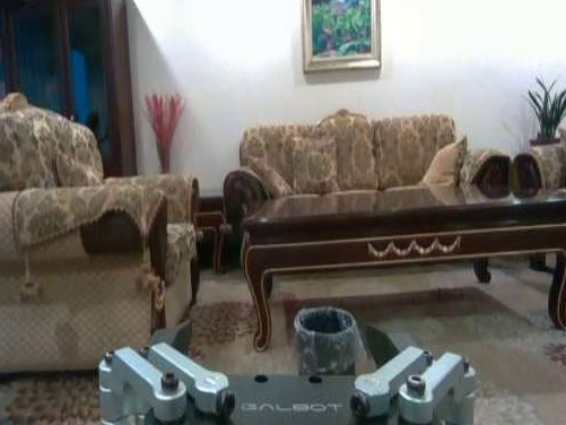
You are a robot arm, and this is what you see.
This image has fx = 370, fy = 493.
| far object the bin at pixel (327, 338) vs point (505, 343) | Point (505, 343) |
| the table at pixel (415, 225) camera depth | 1.8m |
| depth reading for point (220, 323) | 2.1m |
